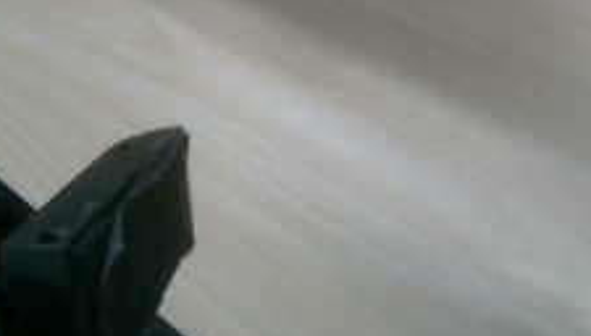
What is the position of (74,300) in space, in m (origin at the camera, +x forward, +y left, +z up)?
(0.067, 0.024, -0.014)

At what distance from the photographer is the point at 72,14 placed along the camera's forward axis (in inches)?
8.33

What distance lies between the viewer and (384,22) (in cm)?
17.6

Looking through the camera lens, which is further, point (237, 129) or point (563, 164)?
point (237, 129)

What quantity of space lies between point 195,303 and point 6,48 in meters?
0.126

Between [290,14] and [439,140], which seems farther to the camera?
[290,14]

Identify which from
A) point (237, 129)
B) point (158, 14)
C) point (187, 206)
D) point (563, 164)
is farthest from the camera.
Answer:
point (158, 14)

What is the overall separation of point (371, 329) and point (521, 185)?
0.052 metres

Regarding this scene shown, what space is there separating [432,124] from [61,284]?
4.41 inches

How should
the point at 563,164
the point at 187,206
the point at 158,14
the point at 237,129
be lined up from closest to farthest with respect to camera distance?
1. the point at 187,206
2. the point at 563,164
3. the point at 237,129
4. the point at 158,14

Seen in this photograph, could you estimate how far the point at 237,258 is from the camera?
0.151m

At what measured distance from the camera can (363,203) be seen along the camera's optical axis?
15.0 centimetres

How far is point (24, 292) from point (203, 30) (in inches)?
5.47

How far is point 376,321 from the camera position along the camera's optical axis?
13.5cm

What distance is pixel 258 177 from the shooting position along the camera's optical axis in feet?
0.529

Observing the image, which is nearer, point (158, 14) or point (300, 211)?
point (300, 211)

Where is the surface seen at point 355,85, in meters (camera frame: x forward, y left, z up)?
(0.168, -0.018, 0.025)

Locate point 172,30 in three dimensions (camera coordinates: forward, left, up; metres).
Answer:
(0.196, 0.041, 0.047)

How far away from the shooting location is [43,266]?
0.216ft

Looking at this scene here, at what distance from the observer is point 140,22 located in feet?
0.661

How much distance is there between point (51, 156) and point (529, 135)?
0.461 ft

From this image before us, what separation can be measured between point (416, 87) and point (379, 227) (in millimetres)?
43

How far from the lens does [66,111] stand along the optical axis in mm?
190
